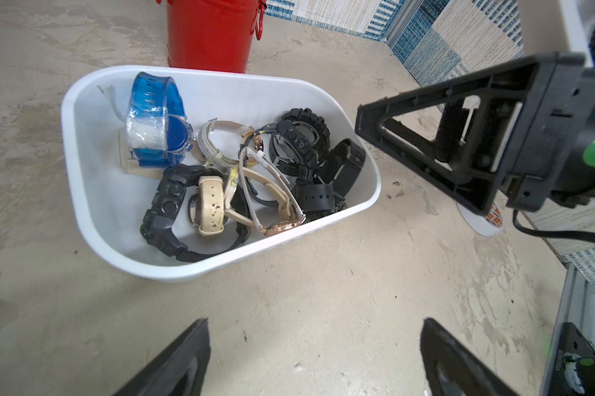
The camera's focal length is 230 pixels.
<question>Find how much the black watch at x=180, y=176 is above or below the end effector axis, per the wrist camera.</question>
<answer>Roughly 2.7 centimetres up.</answer>
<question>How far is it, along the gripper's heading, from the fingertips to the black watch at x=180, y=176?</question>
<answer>Still 9.0 centimetres.</answer>
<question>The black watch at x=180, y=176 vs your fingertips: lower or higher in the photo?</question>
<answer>The black watch at x=180, y=176 is higher in the photo.</answer>
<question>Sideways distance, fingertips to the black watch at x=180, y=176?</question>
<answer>9.6 centimetres to the left to line up with the black watch at x=180, y=176.</answer>
